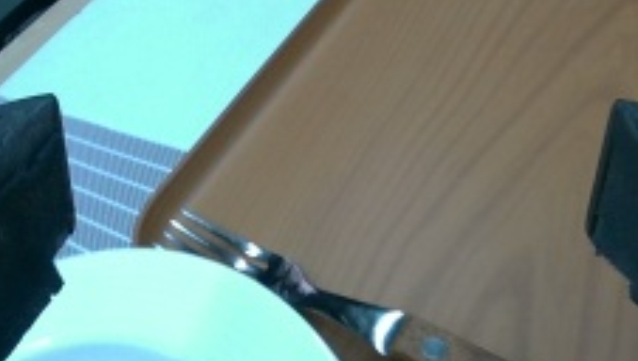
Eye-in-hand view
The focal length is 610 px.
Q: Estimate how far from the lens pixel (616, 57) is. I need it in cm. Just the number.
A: 23.1
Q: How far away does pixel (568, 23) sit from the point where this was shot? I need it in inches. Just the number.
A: 9.9
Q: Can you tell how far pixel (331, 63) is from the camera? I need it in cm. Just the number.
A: 28.8
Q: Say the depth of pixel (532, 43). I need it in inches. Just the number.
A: 9.9
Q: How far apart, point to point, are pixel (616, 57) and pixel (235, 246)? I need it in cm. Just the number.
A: 15.8
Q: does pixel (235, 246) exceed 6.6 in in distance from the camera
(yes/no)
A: Yes
